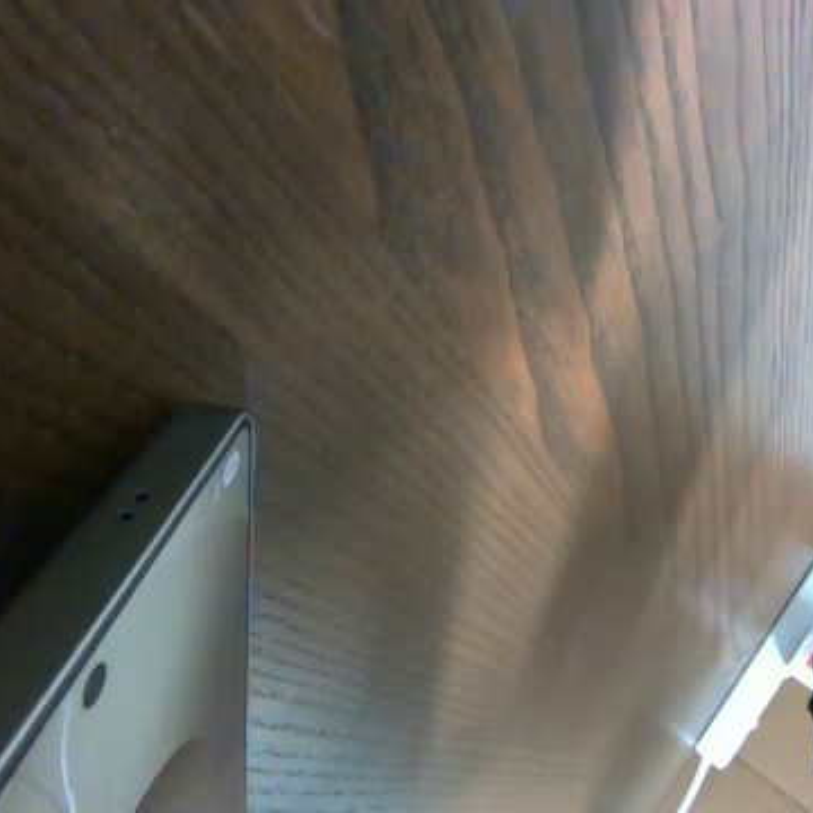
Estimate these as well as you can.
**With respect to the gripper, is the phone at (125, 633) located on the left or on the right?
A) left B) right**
A)

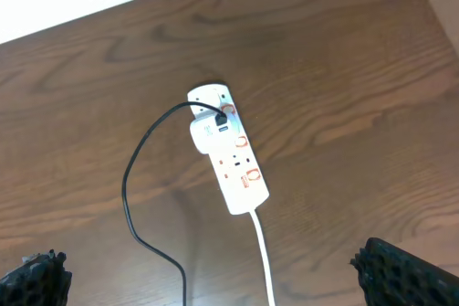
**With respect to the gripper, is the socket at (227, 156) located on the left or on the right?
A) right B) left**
A)

